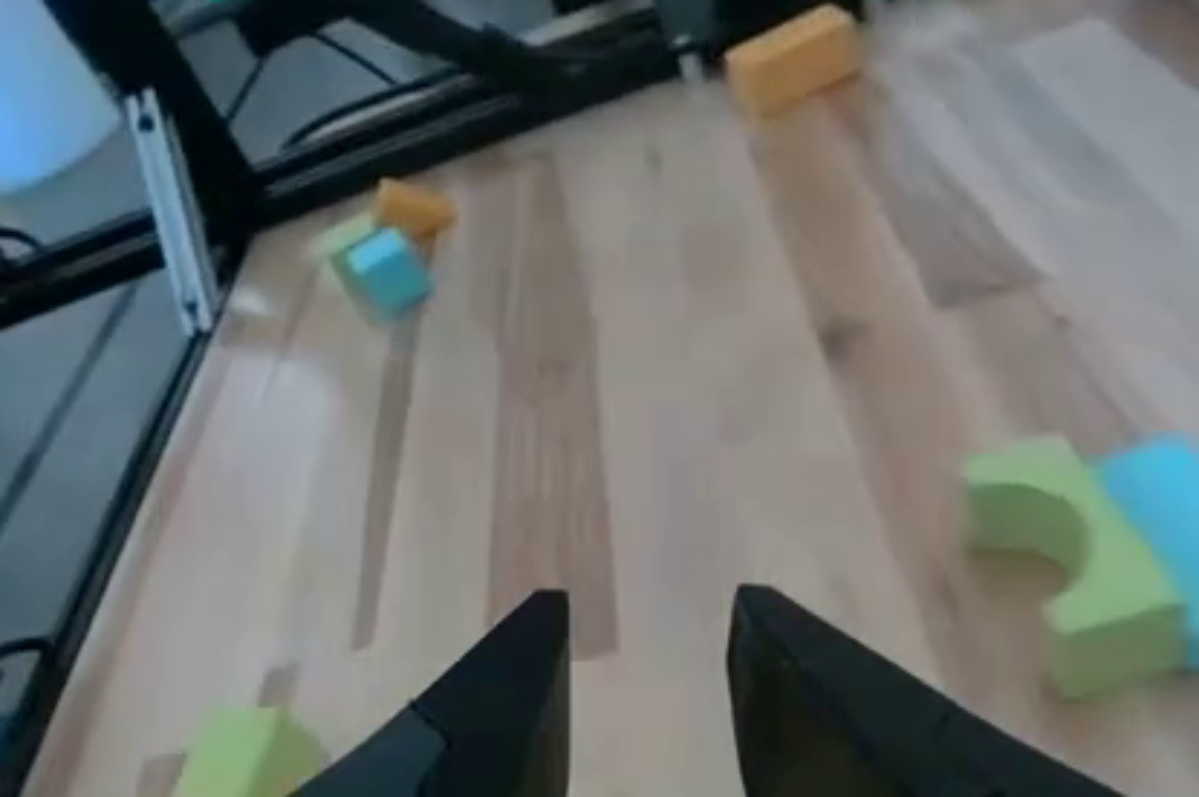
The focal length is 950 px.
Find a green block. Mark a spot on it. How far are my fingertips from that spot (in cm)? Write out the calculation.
Where the fingertips would meet: pixel (652, 632), depth ≈ 10.9 cm
Green block: pixel (1044, 509), depth ≈ 24.8 cm
Ahead = object depth - fingertip depth = 24.8 - 10.9 = 13.9 cm
Right of the fingertips ≈ 11.7 cm
Down from the fingertips ≈ -0.8 cm
Total distance = √(ahead² + right² + down²) = √(13.9² + 11.7² + (-0.8)²) = 18.2 cm
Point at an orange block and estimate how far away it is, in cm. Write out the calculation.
Pixel: (798, 59)
Edges: (735, 89), (857, 30)
Span in the image = √((857 - 735)² + (89 - 30)²) = 136 px
True span ≈ 6.8 cm
Depth = focal length × true span / span in the image = 950 × 6.8 / 136 = 47.5 cm
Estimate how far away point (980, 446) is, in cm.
29.8
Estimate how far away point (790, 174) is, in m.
0.449
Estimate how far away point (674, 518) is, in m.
0.324
